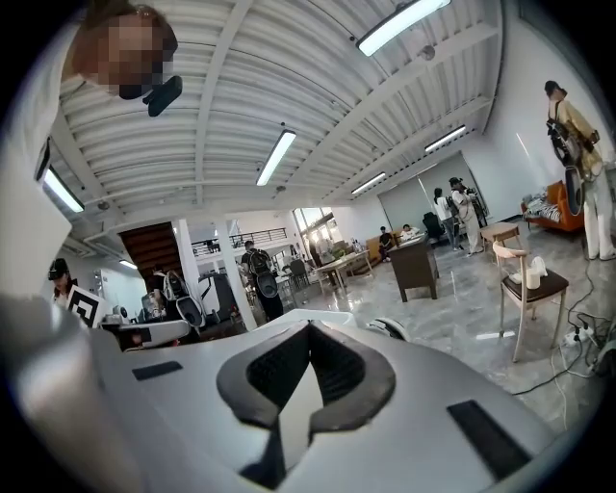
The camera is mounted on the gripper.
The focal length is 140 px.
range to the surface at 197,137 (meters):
1.25
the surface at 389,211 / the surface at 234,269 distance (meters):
4.81
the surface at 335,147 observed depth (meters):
2.56
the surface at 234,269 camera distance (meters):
2.74
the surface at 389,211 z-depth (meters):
4.45
